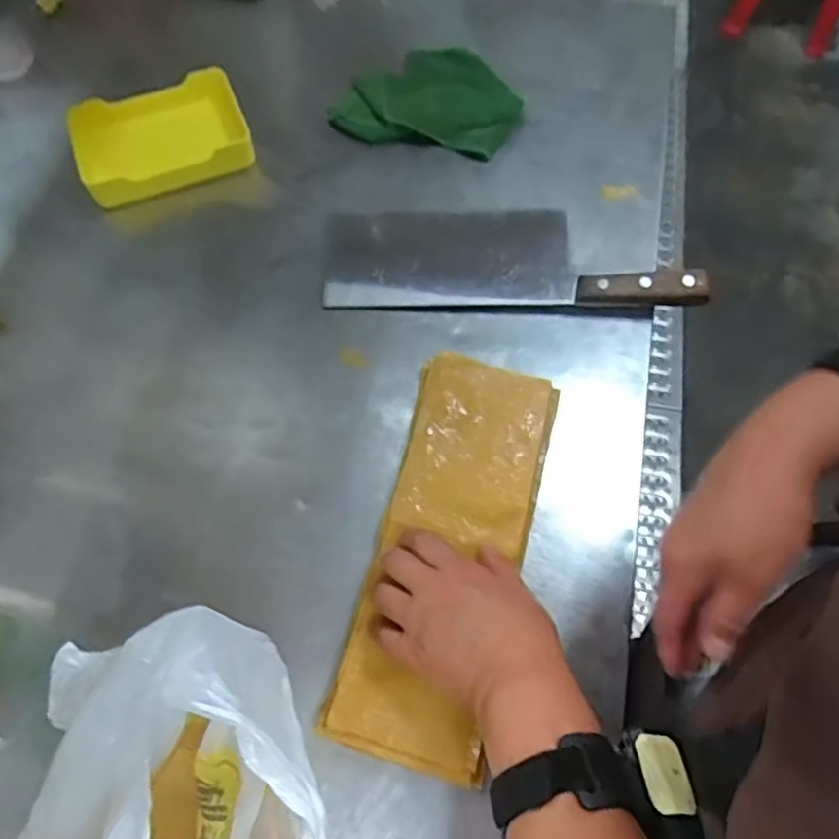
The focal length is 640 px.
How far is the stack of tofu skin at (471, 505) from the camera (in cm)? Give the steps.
Edges: (510, 370), (400, 766)
True size ≈ 30.8 cm
Apparent size = √((510 − 400)² + (766 − 370)²) = 411 px
Distance from the camera = focal length × true size ÷ apparent size = 640 × 30.8 ÷ 411 = 48.0 cm
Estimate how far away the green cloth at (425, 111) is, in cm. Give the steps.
Edges: (350, 88), (522, 114)
True size ≈ 19.3 cm
Apparent size = √((522 − 350)² + (114 − 88)²) = 174 px
Distance from the camera = focal length × true size ÷ apparent size = 640 × 19.3 ÷ 174 = 71.0 cm
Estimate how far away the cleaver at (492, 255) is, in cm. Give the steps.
Edges: (324, 272), (705, 272)
True size ≈ 35.9 cm
Apparent size = 705 − 324 = 381 px
Distance from the camera = focal length × true size ÷ apparent size = 640 × 35.9 ÷ 381 = 60.3 cm
